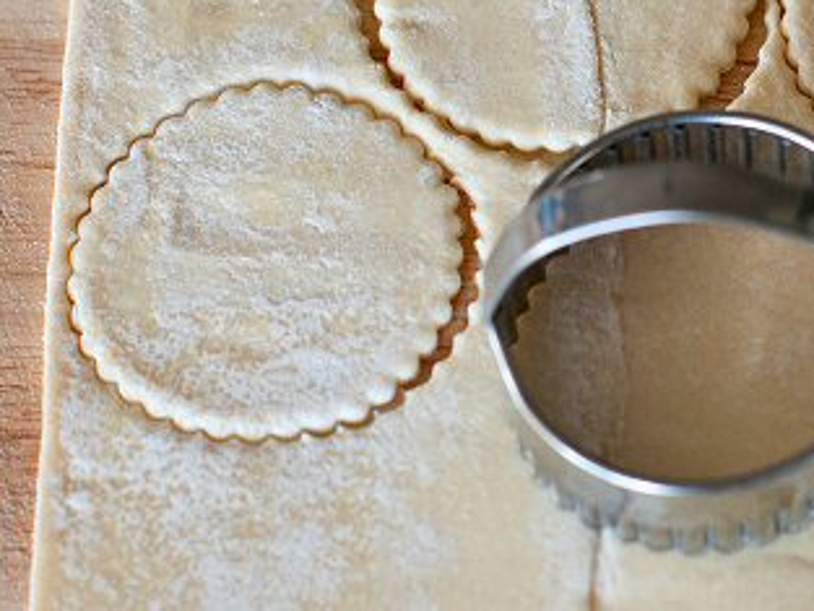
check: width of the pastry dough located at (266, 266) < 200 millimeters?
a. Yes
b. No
a

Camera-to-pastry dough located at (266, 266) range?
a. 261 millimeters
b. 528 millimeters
b

